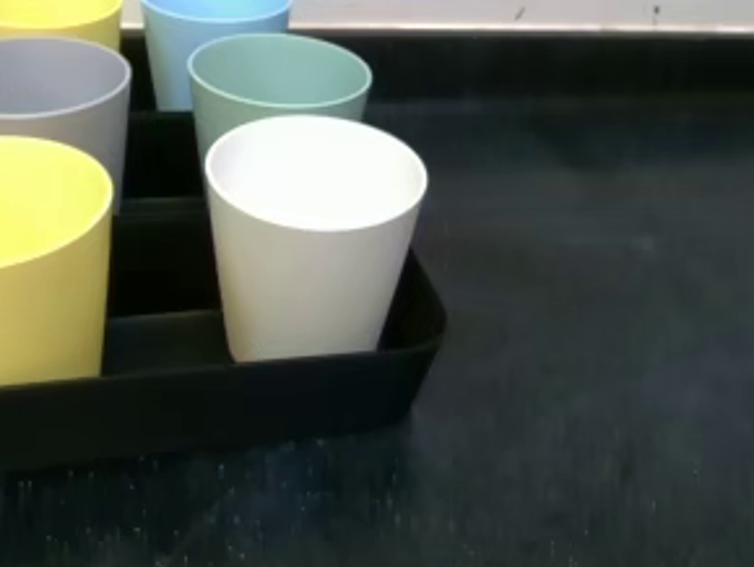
**Tell me the width of the white cup seen at <313, 178> in the real world.**
2.5 in

**Could you check which is nearer to the camera, the green cup seen at <261, 74> or the white cup seen at <313, 178>?**
the white cup

**What's the distance from my viewpoint to the black tray seen at <175, 399>?**
10.7 in

